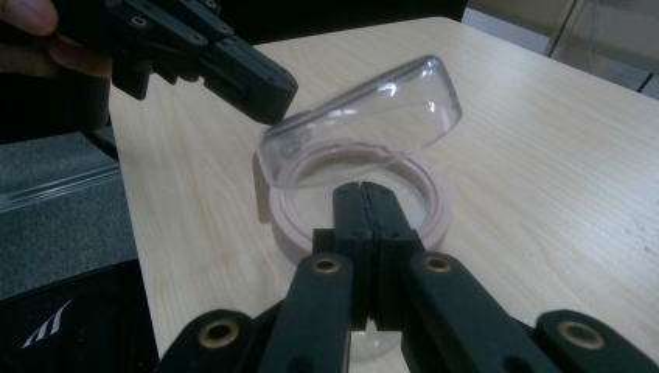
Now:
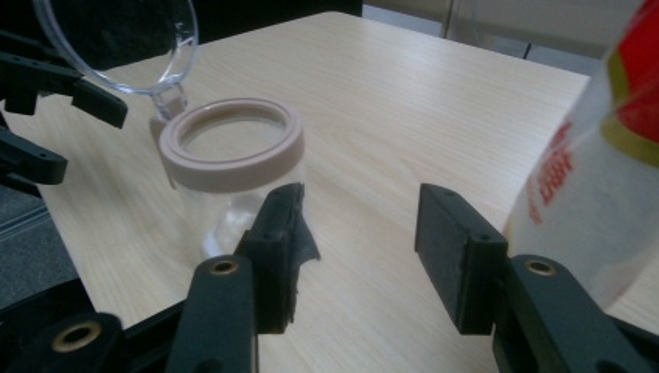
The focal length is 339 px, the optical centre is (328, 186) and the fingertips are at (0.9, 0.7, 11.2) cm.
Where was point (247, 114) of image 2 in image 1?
[373, 163]
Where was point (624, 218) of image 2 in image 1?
out of view
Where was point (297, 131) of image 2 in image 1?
[446, 216]
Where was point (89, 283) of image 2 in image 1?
[155, 318]
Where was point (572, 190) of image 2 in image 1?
out of view
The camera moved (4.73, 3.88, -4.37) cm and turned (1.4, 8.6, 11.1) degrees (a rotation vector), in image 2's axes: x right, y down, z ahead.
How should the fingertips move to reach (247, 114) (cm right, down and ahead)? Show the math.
Match in image 1: (373, 163)
Lens distortion: small
With the camera's turn undone = (373, 163) rotated by (-1.4, -8.6, -11.1) degrees = (318, 168)
Disparity in x = 318 − 247 = 71 px
Pixels from centre = 318 − 328 = -10 px
Depth = (focal length × move right − pixels from centre × move ahead) ÷ disparity = (339 × 4.73 − (-10) × (-4.37)) ÷ 71 = (1603.47 − 43.7) ÷ 71 = 1559.77 ÷ 71 = 22.0 cm
Right of the camera = (x − centre x) × depth ÷ focal length = (247 − 328) × 22.0 ÷ 339 = -5.3 cm
Down from the camera = (y − centre y) × depth ÷ focal length = (114 − 186) × 22.0 ÷ 339 = -4.7 cm
From the fingertips = (right, down, depth) − fingertips = (-5.3, -4.7, 22.0) − (0.9, 0.7, 11.2) = (-6.2, -5.4, 10.8) cm
Between the fingers? no
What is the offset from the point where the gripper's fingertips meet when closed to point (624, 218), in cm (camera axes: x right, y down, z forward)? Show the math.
Match in image 1: out of view, so can't triangulate
Depth by eye ≈ 10.7 cm
Right of the camera = (x − centre x) × depth ÷ focal length = (624 − 328) × 10.7 ÷ 339 = 9.3 cm
Down from the camera = (y − centre y) × depth ÷ focal length = (218 − 186) × 10.7 ÷ 339 = 1.0 cm
From the fingertips = (right, down, depth) − fingertips = (9.3, 1.0, 10.7) − (0.9, 0.7, 11.2) = (8.4, 0.3, -0.5) cm
Between the fingers? no
